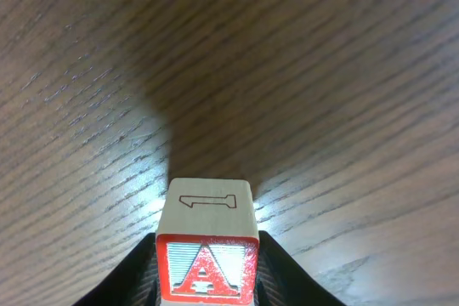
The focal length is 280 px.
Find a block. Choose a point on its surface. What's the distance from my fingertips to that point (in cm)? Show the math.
Where the fingertips would meet: at (202, 253), depth ~ 9.5 cm
Block: at (206, 232), depth ~ 7.8 cm
Forward = object depth - fingertip depth = 7.8 - 9.5 = -1.7 cm
Right of the fingertips ~ 0.1 cm
Down from the fingertips ~ -1.2 cm
Distance = sqrt(forward**2 + right**2 + down**2) = sqrt((-1.7)**2 + 0.1**2 + (-1.2)**2) = 2.1 cm
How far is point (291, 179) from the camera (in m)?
0.101
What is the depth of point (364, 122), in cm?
9.0
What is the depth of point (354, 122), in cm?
9.0
